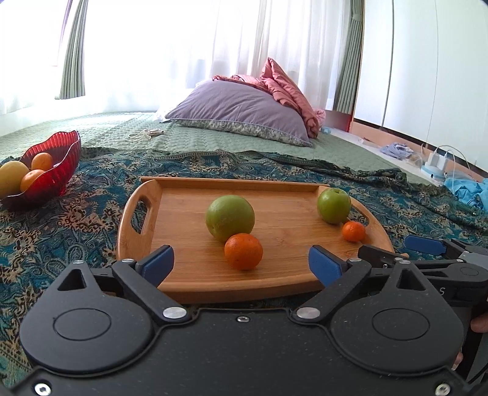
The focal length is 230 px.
Input: Compared with the small orange @ 243,249, is the wooden tray @ 288,224 closer to the camera or farther from it?
Output: Farther
Input: Which is it for the purple pillow @ 226,106 to reach the red bowl @ 63,146: farther from the camera, or closer to it?
Output: Closer
Input: Toward the red bowl @ 63,146: must the wooden tray @ 288,224 shift left or right in the frame?
Output: Left
Input: To bring the red bowl @ 63,146 to the small orange @ 243,249, is the motion to the right or to the left in the image?
Output: Right
Input: The purple pillow @ 226,106 stays put; if you carried the red bowl @ 63,146 there, would you move it right or left across the image?
Output: Right
Input: Is the small orange @ 243,249 narrow enough for the robot's fingers, which open to 8.5cm?
Output: Yep
Input: Starting at the wooden tray @ 288,224 in the picture, would you move down or up to reach the red bowl @ 63,146?
Output: Up
Input: Tell me if the wooden tray @ 288,224 is up or down from the purple pillow @ 226,106 in this photo.
Output: Down
